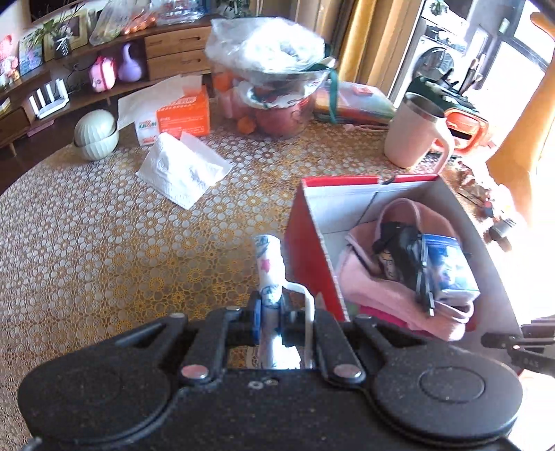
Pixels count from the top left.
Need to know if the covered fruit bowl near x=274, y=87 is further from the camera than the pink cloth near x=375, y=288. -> Yes
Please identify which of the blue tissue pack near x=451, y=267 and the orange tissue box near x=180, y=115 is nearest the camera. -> The blue tissue pack
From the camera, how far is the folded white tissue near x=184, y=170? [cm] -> 35.1 cm
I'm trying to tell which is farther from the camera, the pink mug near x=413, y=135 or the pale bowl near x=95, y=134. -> The pink mug
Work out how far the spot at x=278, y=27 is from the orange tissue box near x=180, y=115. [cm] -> 20.2 cm
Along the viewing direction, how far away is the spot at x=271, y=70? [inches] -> 11.7 in
